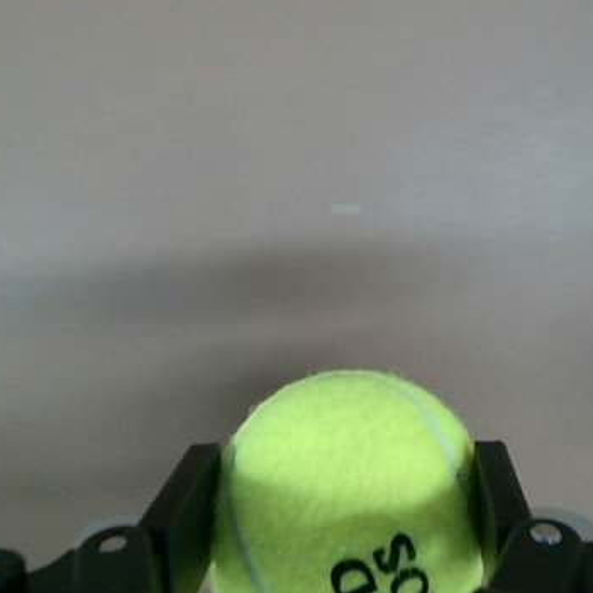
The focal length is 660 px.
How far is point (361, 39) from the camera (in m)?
0.302
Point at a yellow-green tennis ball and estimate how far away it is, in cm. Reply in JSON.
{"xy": [346, 526], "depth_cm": 12.6}
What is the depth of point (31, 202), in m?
0.306
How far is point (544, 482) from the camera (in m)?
0.302
